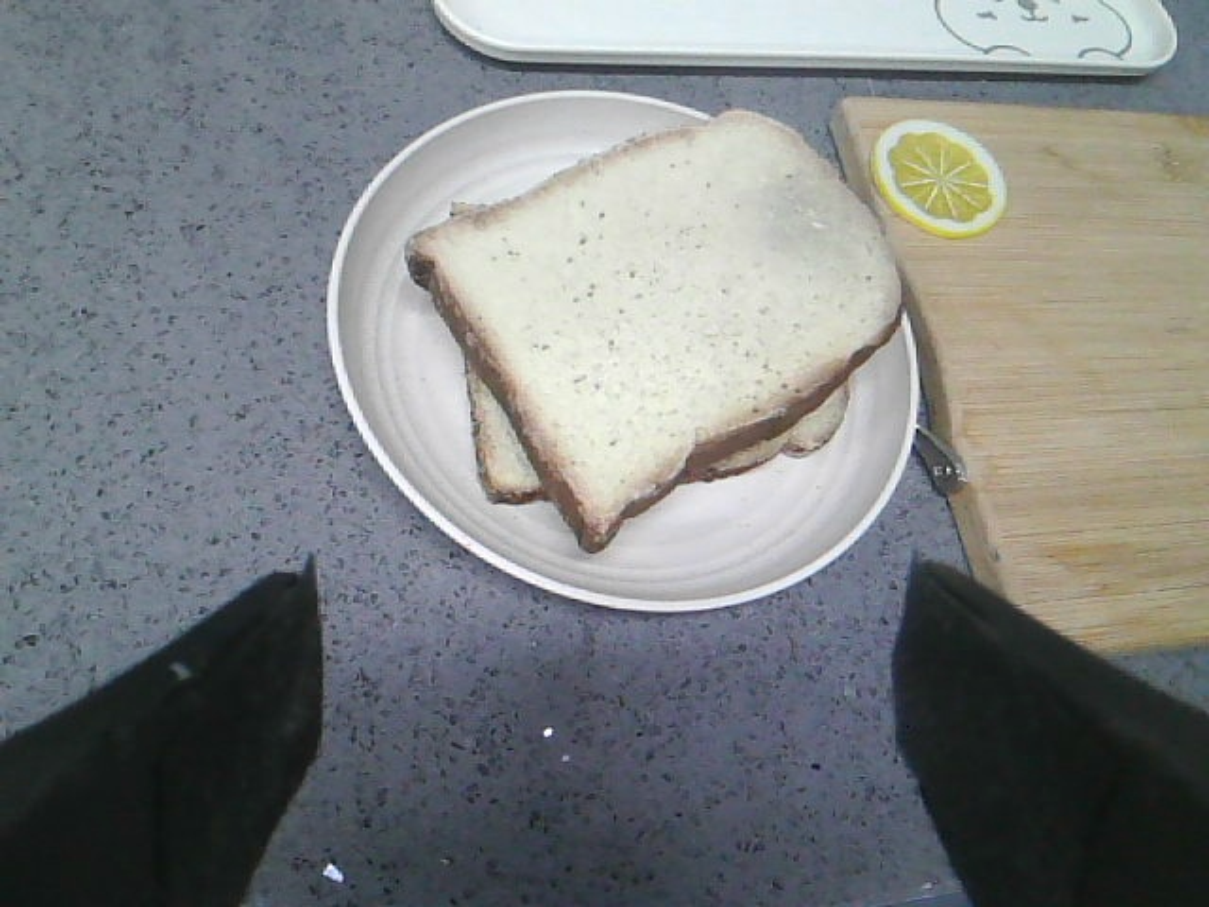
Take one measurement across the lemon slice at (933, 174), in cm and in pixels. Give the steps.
Real size ~ 6.1 cm
Opposite edges: (875, 141), (1002, 214)
Size in the image = sqrt((1002 - 875)**2 + (214 - 141)**2) = 146 px
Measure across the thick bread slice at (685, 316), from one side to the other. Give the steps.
Real size ~ 10.6 cm
Opposite edges: (589, 160), (762, 439)
Size in the image = sqrt((762 - 589)**2 + (439 - 160)**2) = 328 px
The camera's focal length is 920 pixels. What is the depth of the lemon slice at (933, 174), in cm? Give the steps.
Distance from the camera = focal length * real size / size in the image = 920 * 6.1 / 146 = 38.4 cm
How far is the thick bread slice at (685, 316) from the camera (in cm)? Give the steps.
Distance from the camera = focal length * real size / size in the image = 920 * 10.6 / 328 = 29.7 cm
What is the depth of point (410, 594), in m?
0.277
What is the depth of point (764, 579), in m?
0.280
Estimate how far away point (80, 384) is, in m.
0.283
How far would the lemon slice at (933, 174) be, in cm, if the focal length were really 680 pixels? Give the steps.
Distance from the camera = focal length * real size / size in the image = 680 * 6.1 / 146 = 28.4 cm
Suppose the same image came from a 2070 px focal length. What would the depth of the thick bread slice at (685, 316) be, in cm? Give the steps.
Distance from the camera = focal length * real size / size in the image = 2070 * 10.6 / 328 = 66.9 cm
